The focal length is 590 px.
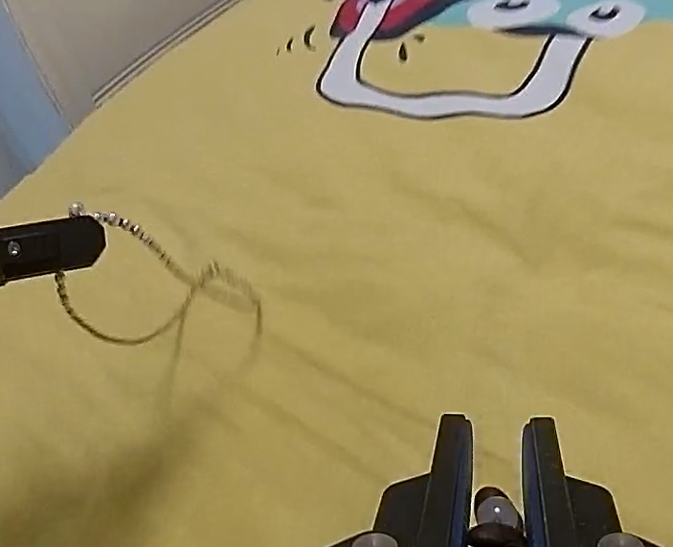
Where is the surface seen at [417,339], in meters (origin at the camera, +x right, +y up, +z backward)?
(0.038, -0.031, -0.273)

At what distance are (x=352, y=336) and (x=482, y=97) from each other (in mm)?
204

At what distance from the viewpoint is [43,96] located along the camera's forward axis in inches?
40.14

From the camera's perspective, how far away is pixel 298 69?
1.800ft

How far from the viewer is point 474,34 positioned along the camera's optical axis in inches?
18.02

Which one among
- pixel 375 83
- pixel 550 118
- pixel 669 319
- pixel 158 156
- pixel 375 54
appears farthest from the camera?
pixel 158 156

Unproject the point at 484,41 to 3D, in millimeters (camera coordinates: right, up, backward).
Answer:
(113, 190, -444)

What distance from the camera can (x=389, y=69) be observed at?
47.1cm

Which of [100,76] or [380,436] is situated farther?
[100,76]

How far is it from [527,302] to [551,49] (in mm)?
241

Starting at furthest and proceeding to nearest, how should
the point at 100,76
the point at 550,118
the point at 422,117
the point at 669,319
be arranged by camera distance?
1. the point at 100,76
2. the point at 422,117
3. the point at 550,118
4. the point at 669,319

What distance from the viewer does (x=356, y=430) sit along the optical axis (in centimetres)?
25.5

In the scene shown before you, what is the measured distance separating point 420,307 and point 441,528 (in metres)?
0.20

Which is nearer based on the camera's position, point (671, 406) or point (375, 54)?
point (671, 406)

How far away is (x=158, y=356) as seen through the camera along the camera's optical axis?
1.125 feet

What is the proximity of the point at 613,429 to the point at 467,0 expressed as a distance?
0.46m

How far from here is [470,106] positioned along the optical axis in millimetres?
386

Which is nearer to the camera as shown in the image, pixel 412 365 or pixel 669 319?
pixel 669 319

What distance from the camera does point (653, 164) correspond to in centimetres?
28.1

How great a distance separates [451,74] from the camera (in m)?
0.43

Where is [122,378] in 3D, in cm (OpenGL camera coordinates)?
(-13.5, -6.2, -34.5)

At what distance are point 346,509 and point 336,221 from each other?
0.580ft

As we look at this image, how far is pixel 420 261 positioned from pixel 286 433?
0.11 m
